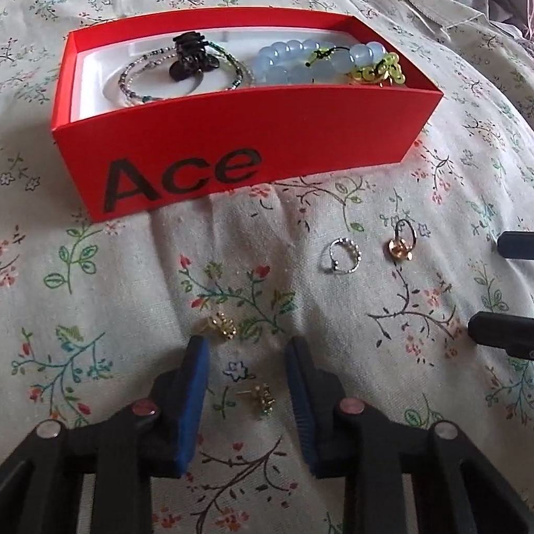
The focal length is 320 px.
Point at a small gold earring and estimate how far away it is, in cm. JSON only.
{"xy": [220, 320], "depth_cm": 12.8}
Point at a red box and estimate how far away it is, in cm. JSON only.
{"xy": [156, 154], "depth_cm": 11.2}
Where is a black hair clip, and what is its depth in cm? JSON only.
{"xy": [191, 45], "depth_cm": 12.2}
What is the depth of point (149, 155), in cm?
11.1
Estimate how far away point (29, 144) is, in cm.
14.8
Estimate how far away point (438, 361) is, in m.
0.120
